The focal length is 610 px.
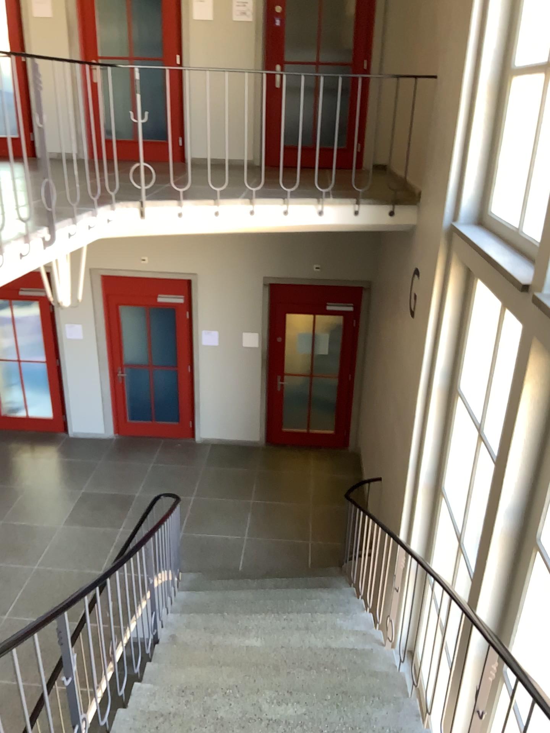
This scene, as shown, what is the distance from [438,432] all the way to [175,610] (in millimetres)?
2401

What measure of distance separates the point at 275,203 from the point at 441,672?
3.47m

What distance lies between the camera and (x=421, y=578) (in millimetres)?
3637

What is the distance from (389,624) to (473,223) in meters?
2.81

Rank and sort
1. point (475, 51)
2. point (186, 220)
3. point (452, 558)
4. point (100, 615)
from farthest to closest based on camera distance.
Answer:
point (186, 220)
point (452, 558)
point (475, 51)
point (100, 615)

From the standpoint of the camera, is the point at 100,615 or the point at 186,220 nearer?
the point at 100,615

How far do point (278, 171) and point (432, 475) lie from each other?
2648mm

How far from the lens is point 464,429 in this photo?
4188 millimetres

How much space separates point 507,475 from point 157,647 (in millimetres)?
2581

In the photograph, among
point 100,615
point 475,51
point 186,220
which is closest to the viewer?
point 100,615

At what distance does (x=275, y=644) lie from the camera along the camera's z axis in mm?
4184

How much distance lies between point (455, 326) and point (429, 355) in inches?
14.8

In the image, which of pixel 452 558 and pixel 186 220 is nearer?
pixel 452 558

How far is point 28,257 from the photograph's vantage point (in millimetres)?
3457

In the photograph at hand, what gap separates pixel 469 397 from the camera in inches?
159

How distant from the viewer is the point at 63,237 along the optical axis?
3861 mm

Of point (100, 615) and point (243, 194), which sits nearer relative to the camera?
point (100, 615)

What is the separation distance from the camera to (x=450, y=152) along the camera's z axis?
409 centimetres

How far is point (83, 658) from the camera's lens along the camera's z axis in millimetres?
2662

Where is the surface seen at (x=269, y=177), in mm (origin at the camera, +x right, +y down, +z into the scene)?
(-36, -1439, 4875)

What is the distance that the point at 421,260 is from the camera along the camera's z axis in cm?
496

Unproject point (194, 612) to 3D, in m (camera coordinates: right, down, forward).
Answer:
(-0.60, 1.92, 4.63)

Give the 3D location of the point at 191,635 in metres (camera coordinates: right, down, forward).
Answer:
(-0.57, 1.92, 4.24)
